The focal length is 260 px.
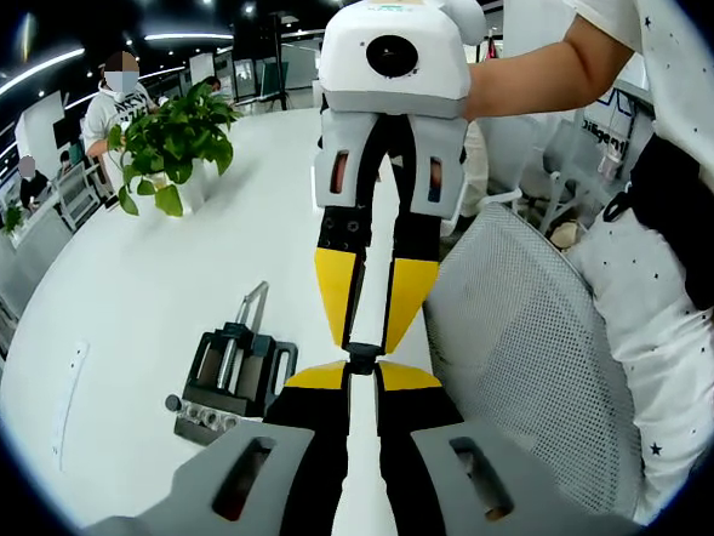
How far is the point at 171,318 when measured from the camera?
1.049ft

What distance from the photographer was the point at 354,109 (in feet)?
0.407

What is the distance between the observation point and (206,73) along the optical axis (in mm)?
3611

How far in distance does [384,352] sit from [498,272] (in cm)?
18.7

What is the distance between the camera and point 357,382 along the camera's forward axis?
26.7cm

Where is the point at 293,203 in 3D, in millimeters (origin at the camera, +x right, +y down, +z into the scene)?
(-138, -141, 538)

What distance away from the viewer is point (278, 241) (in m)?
0.445

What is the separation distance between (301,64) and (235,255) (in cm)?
560.0

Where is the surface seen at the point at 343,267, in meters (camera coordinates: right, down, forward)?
(-0.006, 0.000, 0.123)

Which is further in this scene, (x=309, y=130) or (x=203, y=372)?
(x=309, y=130)

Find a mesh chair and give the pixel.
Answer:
(530, 372)

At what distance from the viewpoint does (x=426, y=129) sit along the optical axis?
0.406 feet

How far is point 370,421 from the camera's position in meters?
0.235

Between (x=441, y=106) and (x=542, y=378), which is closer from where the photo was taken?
(x=441, y=106)

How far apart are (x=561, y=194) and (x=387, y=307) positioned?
1729 mm

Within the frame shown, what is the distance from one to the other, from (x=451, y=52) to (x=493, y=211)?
21.0cm

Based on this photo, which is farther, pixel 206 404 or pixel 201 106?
pixel 201 106

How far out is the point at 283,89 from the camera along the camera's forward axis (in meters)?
1.428
